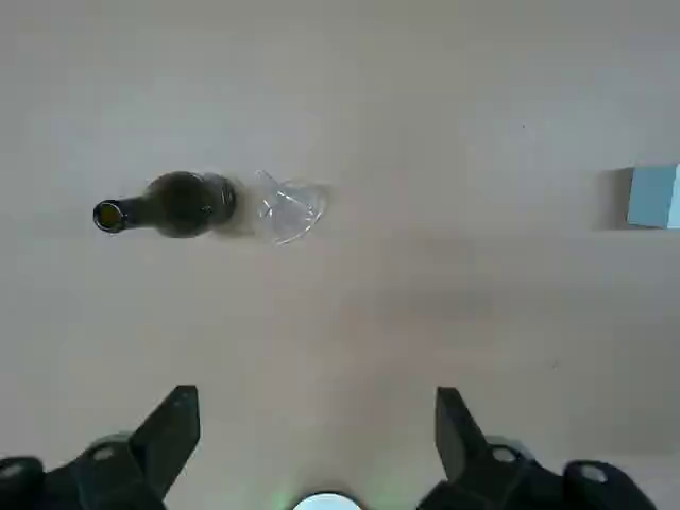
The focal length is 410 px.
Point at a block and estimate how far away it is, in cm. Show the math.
Location: (655, 188)
Edge pixels: (653, 167), (653, 226)
Apparent span = 226 - 167 = 59 px
Actual span: about 8.9 cm
Distance = focal length * actual span / apparent span = 410 * 8.9 / 59 = 61.8 cm
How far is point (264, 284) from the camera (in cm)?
67.1
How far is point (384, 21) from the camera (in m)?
0.605
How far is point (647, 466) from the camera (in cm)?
74.1
